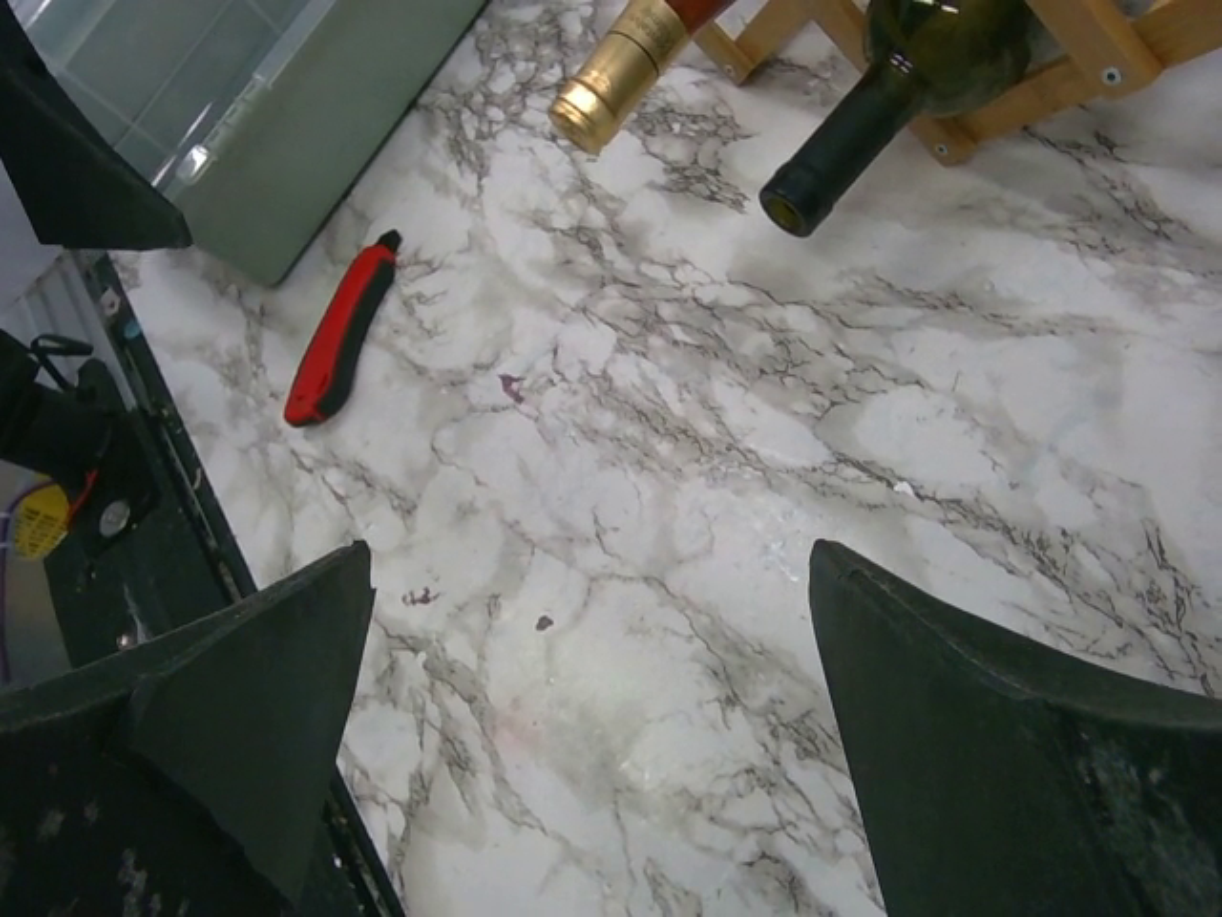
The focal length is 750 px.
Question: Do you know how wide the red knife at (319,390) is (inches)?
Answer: About 1.3 inches

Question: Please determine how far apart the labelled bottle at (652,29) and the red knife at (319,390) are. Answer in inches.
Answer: About 12.2 inches

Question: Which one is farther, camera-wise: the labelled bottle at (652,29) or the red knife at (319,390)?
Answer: The red knife

